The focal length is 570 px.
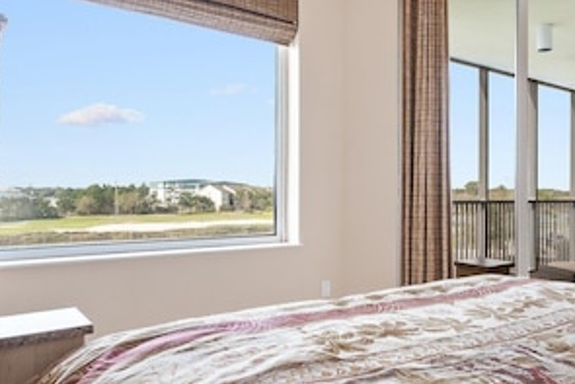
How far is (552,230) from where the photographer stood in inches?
154

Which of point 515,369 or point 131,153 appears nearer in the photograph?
point 515,369

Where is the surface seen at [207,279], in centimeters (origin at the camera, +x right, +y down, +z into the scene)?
(-44, 52, 346)

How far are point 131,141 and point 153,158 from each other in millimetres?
157

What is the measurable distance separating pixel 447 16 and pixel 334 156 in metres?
1.28

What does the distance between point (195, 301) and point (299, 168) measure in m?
1.10

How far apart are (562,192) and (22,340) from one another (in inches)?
145

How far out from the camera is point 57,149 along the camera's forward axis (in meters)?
3.20

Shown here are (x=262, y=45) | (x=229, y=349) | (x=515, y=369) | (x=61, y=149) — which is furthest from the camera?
(x=262, y=45)

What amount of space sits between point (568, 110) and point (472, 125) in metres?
0.73

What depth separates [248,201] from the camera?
3854 mm

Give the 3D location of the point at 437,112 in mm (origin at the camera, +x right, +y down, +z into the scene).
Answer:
(1078, -565, 3891)

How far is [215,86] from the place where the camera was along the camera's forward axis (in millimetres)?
3738

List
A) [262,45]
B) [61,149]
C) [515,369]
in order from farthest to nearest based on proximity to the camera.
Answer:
[262,45] → [61,149] → [515,369]

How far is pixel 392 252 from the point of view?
155 inches

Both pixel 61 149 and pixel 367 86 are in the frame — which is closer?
pixel 61 149

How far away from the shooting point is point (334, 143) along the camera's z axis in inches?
159

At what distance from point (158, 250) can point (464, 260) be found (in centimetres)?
209

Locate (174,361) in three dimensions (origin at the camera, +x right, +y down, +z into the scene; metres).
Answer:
(-0.21, 0.34, 1.17)

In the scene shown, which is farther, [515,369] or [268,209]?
[268,209]

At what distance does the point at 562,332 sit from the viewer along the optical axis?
1.27 meters

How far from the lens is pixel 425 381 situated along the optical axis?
99 cm

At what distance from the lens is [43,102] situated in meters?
3.16
